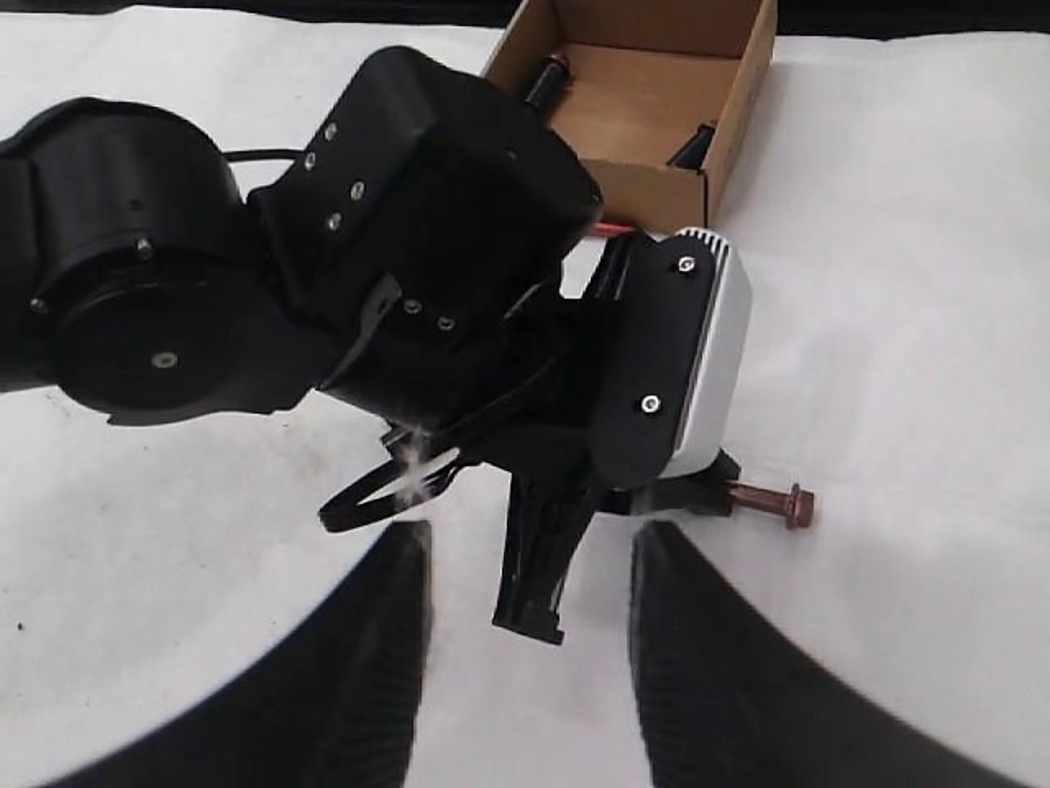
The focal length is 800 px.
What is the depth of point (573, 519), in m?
0.241
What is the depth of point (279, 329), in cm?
20.1
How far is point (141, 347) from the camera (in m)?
0.188
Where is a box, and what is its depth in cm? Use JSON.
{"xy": [661, 66], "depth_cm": 52.3}
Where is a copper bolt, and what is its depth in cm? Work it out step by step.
Pixel: (796, 504)
Opposite edges: (746, 484), (813, 515)
Size in pixels = sqrt((813 - 746)^2 + (515 - 484)^2) = 74 px
Actual size ≈ 3.1 cm
Depth = focal length * actual size / size in pixels = 800 * 3.1 / 74 = 33.5 cm
